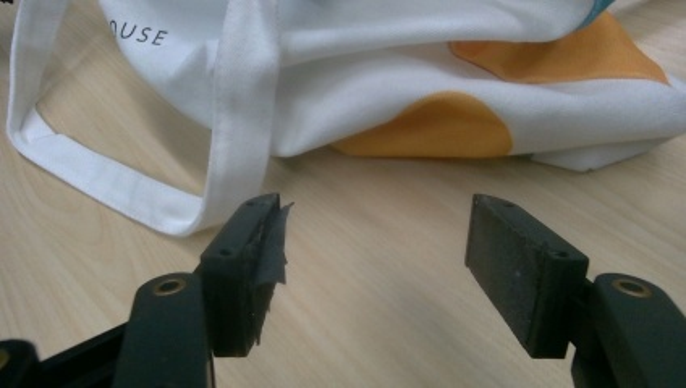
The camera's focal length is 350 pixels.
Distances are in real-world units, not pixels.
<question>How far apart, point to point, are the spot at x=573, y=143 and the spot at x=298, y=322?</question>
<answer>152 millimeters</answer>
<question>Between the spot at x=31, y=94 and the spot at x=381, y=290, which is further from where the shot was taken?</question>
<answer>the spot at x=31, y=94</answer>
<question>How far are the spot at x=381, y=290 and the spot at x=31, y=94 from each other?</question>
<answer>290 millimeters</answer>
